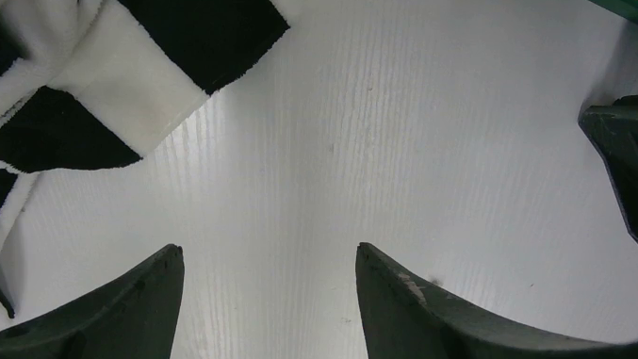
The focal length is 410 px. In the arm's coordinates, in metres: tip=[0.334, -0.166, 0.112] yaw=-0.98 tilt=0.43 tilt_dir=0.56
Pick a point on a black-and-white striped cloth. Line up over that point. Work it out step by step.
Black-and-white striped cloth: at (40, 73)
Where the gripper would land: (267, 157)
Error right in the picture ≈ -0.093 m
Error up in the picture ≈ 0.057 m
Picture right, in the arm's axes = (cos(yaw), sin(yaw)) = (cos(-0.98), sin(-0.98)) = (0.557, -0.830)
Picture up, in the arm's axes = (-sin(yaw), cos(yaw)) = (0.830, 0.557)
Move = error right × picture right + error up × picture up = -0.093 × (0.557, -0.830) + 0.057 × (0.830, 0.557) = (-0.004, 0.109) m
New position = tip + move = (0.334, -0.166) + (-0.004, 0.109) = (0.330, -0.057) m
Length of the move = √((-0.004)² + 0.109²) = 0.109 m
Lined up before moving (within 0.02 m)? 0.109 ≥ 0.02, so no
